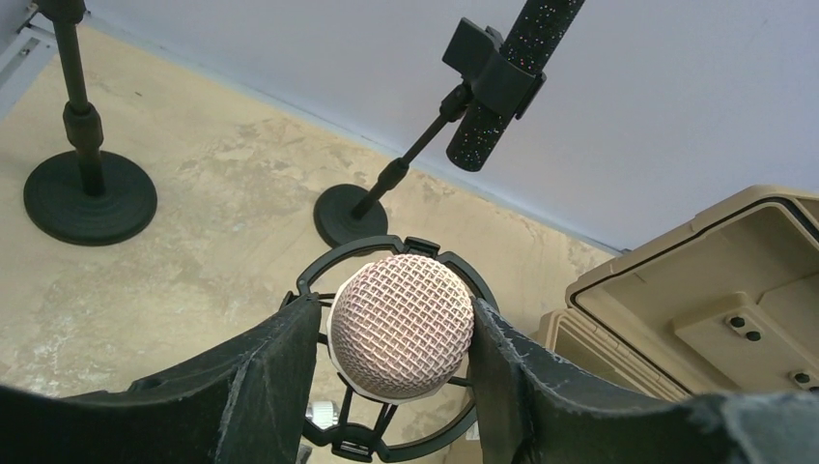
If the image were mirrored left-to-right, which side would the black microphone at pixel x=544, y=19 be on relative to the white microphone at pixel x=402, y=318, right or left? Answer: left
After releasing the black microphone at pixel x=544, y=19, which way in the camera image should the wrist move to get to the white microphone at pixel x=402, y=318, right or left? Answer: left
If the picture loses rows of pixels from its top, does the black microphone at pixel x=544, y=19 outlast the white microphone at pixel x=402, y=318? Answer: no
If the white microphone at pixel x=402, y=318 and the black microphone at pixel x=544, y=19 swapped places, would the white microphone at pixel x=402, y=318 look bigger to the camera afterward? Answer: no
